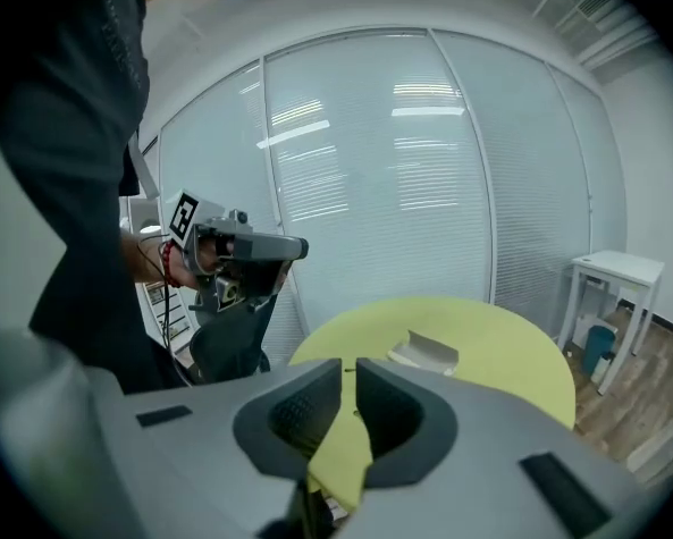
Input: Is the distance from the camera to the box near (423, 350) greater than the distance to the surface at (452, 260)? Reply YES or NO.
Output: NO
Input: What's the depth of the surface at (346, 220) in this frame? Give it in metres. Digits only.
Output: 0.821
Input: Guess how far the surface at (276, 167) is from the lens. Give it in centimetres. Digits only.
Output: 81.0
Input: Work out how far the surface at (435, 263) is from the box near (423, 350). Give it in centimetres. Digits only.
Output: 54.0
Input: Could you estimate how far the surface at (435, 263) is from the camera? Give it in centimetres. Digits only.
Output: 80.0
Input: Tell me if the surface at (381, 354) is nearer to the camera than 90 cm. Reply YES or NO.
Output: YES
